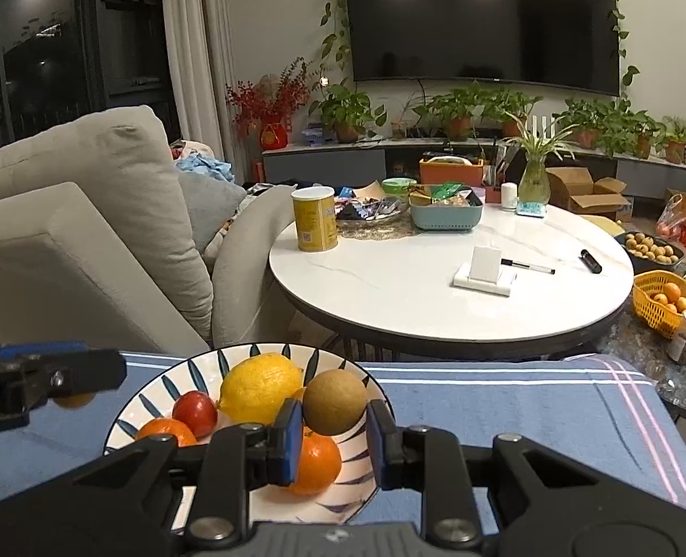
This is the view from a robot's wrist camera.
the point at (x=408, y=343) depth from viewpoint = 0.568 meters
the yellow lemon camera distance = 0.250 meters
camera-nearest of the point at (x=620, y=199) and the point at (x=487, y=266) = The point at (x=487, y=266)
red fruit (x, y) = (x=195, y=413)
